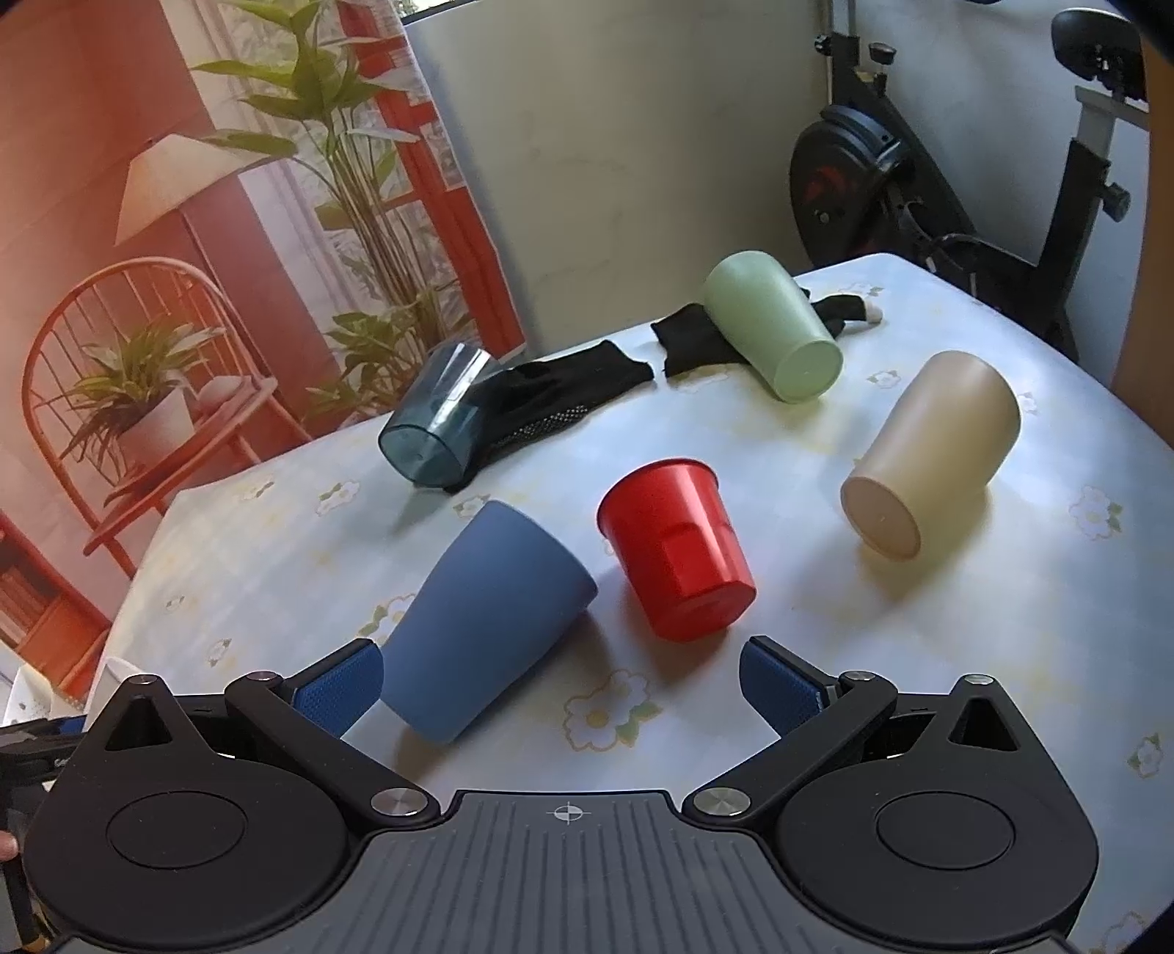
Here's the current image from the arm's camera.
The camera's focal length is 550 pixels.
Q: If you covered the right half of this photo with your hand, would most of the beige cup near x=931, y=455 still be visible?
A: No
Q: To turn away from the beige cup near x=931, y=455, should the wrist camera pan right or left?
A: Left
Q: A speaker who always confuses left and right asks for 'the left one' of the blue cup near x=484, y=616 and the green cup near x=774, y=323 in this picture. Which do they actually want, the blue cup near x=484, y=616 or the green cup near x=774, y=323?
A: The green cup
Q: Scanning the photo bottom row first and moving up, which gets encountered later, the beige cup near x=931, y=455 or the blue cup near x=484, y=616?
A: The beige cup
Q: For the blue cup near x=484, y=616 to have a smaller x coordinate than the green cup near x=774, y=323, which way must the x-axis increase across the image: right or left?
A: Right
